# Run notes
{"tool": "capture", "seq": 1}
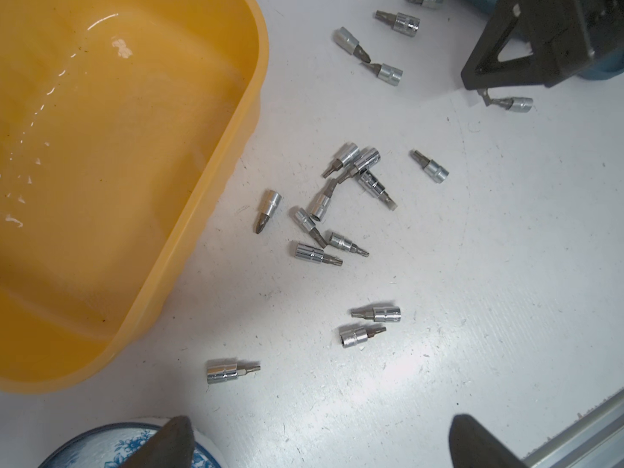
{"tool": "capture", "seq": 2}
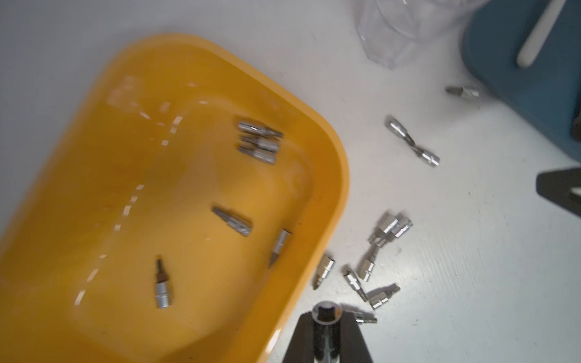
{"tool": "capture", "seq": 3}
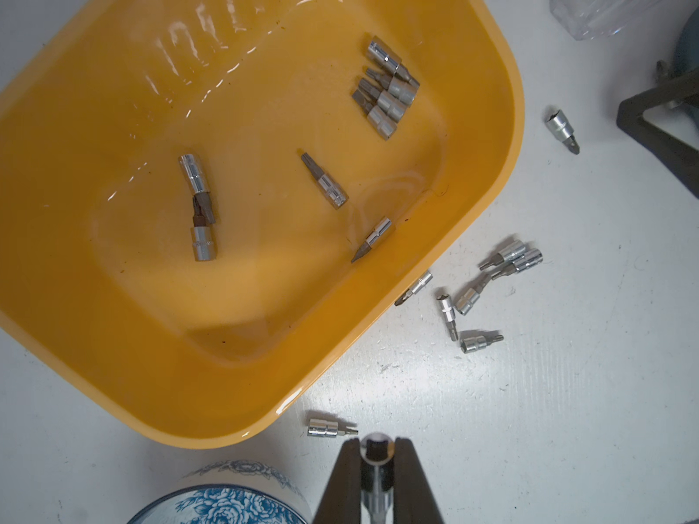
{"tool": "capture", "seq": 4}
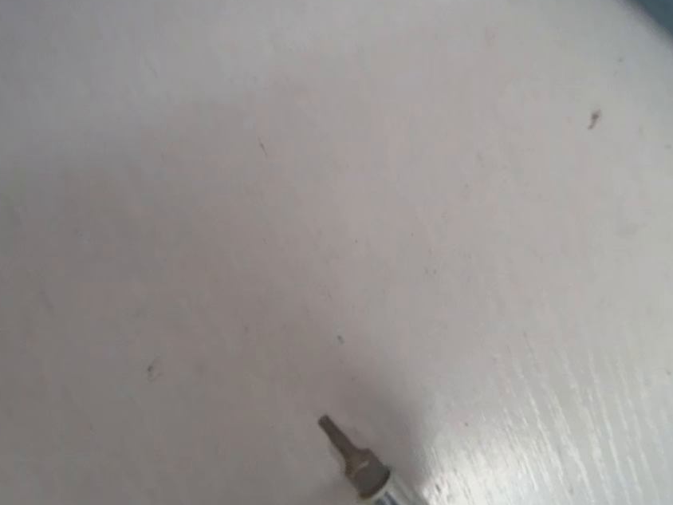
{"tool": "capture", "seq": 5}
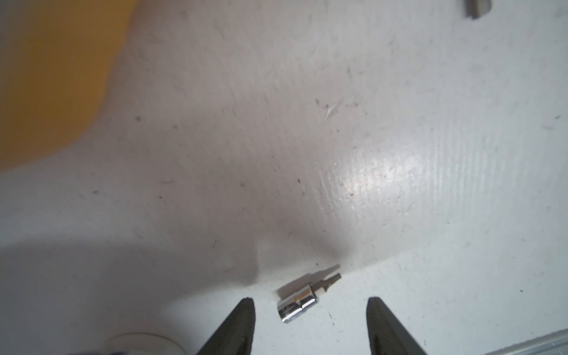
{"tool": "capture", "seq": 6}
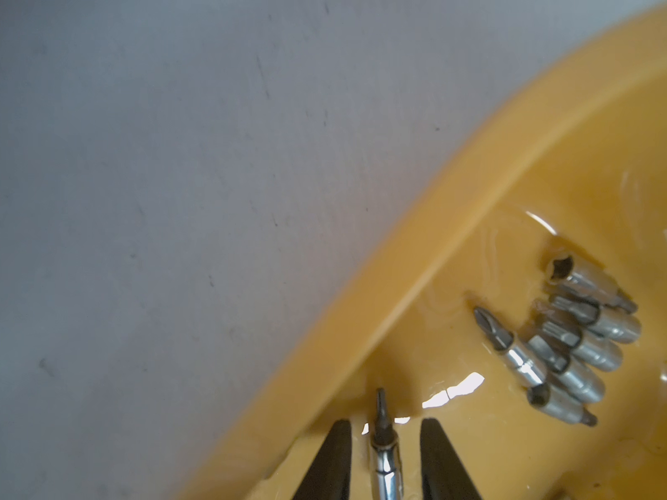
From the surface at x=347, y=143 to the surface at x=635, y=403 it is 157 millimetres.
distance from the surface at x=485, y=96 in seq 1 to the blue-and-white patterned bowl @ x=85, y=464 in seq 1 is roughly 395 millimetres
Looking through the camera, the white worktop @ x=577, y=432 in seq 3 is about 248 millimetres away.
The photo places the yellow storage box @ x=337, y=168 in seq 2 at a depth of 164 millimetres.
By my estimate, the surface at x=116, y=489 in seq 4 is 108 millimetres from the camera.
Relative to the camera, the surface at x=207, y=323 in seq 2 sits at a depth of 210 millimetres.
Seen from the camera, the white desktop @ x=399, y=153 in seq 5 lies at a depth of 86 millimetres.
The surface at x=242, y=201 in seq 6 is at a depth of 95 millimetres.
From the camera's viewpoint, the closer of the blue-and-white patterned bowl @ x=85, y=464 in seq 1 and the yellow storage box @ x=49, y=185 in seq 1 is the blue-and-white patterned bowl.
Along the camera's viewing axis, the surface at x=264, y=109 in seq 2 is 199 millimetres out.
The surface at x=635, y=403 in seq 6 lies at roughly 105 millimetres from the camera.
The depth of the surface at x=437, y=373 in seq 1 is 231 millimetres.
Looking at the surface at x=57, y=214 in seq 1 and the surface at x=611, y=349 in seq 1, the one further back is the surface at x=611, y=349 in seq 1.
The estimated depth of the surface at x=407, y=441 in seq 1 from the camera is 220 millimetres.
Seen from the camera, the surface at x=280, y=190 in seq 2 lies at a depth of 215 millimetres.
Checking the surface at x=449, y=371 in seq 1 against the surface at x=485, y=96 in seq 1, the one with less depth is the surface at x=449, y=371 in seq 1.
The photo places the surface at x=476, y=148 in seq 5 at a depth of 88 millimetres.
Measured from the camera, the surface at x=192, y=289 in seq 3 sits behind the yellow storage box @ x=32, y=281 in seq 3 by 49 millimetres.
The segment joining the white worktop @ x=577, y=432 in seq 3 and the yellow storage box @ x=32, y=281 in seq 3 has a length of 390 millimetres.
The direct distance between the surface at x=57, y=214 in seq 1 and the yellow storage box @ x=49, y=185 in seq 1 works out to 21 millimetres.
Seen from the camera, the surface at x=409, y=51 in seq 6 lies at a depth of 90 millimetres.
